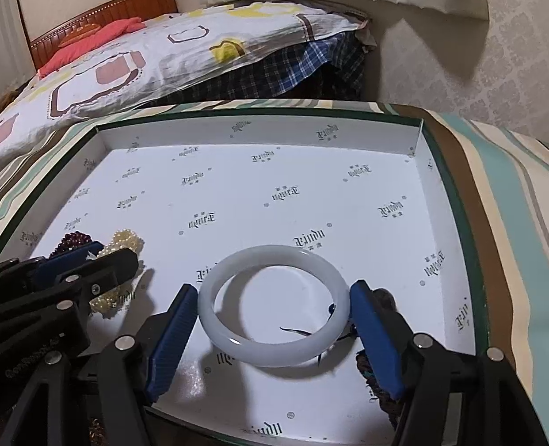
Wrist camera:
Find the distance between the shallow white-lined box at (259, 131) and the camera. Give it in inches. 8.6 inches
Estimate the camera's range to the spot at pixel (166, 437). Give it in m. 0.090 meters
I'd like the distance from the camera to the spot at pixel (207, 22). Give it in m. 0.637 meters
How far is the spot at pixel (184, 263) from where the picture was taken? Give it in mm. 156 millimeters
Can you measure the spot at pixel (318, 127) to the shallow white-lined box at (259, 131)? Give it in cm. 5.0 centimeters
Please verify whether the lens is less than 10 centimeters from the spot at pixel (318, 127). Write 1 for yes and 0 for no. 0
